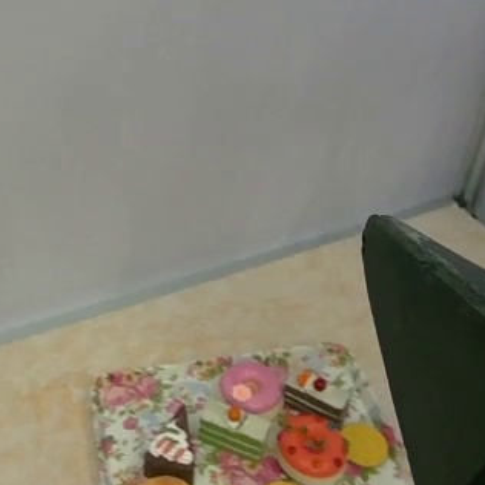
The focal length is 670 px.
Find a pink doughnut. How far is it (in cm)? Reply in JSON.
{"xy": [252, 382], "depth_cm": 68.6}
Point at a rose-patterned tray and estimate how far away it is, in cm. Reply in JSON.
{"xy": [138, 395], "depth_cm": 70.2}
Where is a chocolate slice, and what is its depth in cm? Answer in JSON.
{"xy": [171, 453], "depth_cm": 61.0}
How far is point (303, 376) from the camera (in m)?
0.69
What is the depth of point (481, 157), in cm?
103.3
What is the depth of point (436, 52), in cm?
89.6
